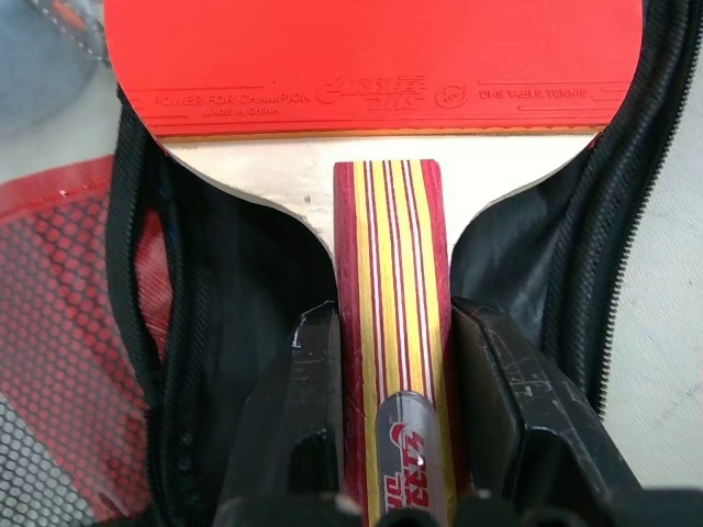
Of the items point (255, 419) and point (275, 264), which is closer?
point (255, 419)

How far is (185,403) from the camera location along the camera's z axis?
12.9cm

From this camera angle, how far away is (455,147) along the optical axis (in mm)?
105

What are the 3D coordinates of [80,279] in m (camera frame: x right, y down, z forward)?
(-0.085, 0.004, 0.134)

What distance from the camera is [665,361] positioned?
0.128 meters

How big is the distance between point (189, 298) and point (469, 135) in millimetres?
92

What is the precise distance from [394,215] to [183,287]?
0.071 meters

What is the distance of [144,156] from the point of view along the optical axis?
128 millimetres

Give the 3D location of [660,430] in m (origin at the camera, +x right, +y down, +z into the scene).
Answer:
(0.091, 0.049, 0.126)

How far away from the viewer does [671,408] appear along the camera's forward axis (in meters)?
0.126

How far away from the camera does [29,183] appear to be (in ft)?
0.434

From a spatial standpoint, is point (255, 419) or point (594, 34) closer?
point (255, 419)

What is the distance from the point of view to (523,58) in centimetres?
10.6

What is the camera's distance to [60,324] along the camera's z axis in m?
0.135

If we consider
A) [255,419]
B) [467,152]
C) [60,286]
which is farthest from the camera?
[60,286]

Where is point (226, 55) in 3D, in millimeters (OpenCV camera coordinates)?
(-31, -52, 106)

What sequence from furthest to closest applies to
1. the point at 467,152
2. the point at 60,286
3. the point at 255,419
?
the point at 60,286 > the point at 467,152 > the point at 255,419

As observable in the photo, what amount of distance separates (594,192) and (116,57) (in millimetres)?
135

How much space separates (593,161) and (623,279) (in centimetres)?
3.7

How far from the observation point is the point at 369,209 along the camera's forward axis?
99mm

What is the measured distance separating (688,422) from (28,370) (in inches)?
8.03

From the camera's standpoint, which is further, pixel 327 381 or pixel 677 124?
pixel 677 124

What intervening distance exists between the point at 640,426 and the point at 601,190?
7.2 cm
